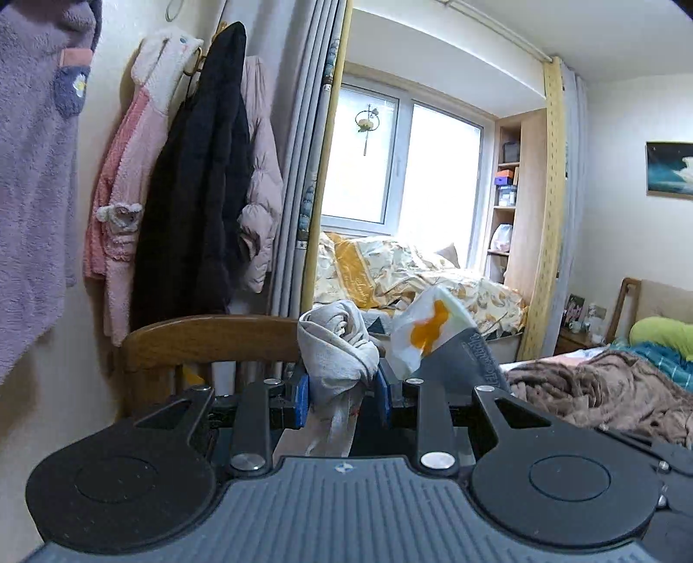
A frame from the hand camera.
1. Please tell me the depth of the surface at (558,266) as seen from the camera. Reply in plain English.
1.80 m.
2. Need depth of the surface at (114,326) from the camera. Reply in plain English.
Somewhere near 0.86 m.
3. What's the camera's distance to the surface at (467,110)? Reply in plain English.
2.27 m, roughly.
4. in the picture how much farther away the surface at (464,124) is than the surface at (357,79)
Reply in plain English.
The surface at (464,124) is 0.35 m farther back.
5. Estimate how far the surface at (467,110) lies from the surface at (424,120) in the physical scene. Reply in plain English.
~0.43 m
6. Checking: how far is the surface at (424,120) from my camera right now? Reply in plain English.
Somewhere near 2.26 m.
7. Find the distance between the surface at (402,148) and the camera. Reply in plain English.
Its depth is about 2.25 m.
